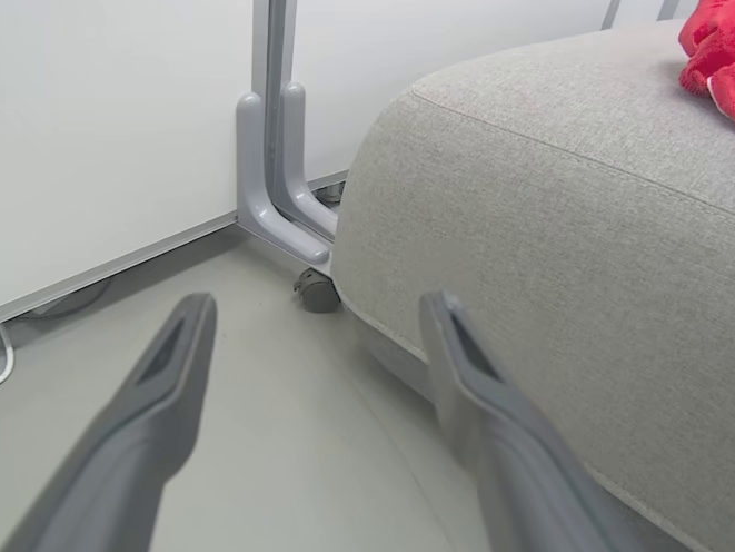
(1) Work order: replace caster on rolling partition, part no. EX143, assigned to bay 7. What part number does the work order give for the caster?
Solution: EX143
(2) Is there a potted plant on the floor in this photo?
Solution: No, there isn't.
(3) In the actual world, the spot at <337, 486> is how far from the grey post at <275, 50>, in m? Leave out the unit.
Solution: 0.528
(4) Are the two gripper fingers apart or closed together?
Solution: Apart
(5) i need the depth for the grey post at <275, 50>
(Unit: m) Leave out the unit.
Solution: 0.686
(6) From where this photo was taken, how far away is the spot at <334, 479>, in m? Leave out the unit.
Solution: 0.529
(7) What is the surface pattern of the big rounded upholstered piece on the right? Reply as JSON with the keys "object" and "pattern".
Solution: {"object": "upholstered piece", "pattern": "heathered woven fabric"}
